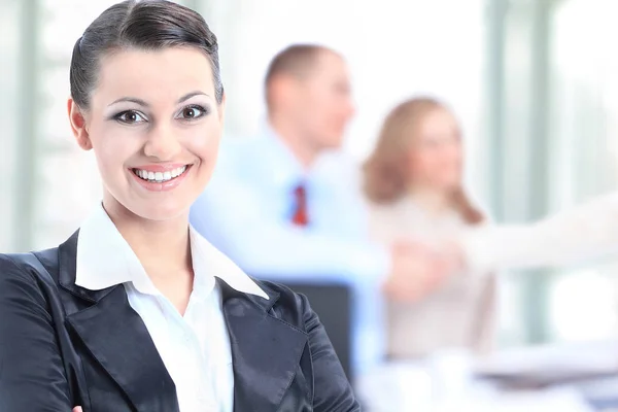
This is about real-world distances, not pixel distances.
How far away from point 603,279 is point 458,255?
2.27 ft

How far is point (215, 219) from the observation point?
6131 mm

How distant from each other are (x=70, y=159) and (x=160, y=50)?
513 centimetres

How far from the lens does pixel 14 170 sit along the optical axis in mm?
6504

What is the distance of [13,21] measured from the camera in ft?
21.3

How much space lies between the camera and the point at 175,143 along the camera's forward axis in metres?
1.48

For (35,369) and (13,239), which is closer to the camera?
(35,369)

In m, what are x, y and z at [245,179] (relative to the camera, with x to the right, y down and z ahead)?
(-0.25, -0.11, 6.29)

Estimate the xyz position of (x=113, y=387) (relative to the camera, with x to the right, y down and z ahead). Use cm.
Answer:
(-18, 16, 142)

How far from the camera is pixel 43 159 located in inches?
257

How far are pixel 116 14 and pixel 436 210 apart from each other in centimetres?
500

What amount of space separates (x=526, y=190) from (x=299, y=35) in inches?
45.5

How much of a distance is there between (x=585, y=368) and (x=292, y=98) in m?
1.63

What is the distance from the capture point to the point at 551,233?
6.62 meters

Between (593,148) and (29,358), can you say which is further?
(593,148)

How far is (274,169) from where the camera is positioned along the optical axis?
6.35 m

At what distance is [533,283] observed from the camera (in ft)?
21.6

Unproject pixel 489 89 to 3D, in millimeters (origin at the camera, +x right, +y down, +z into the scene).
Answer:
(752, -486, 6525)

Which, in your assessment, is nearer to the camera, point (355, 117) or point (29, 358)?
point (29, 358)

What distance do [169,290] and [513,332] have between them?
16.6 feet

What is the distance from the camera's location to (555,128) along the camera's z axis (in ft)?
21.7
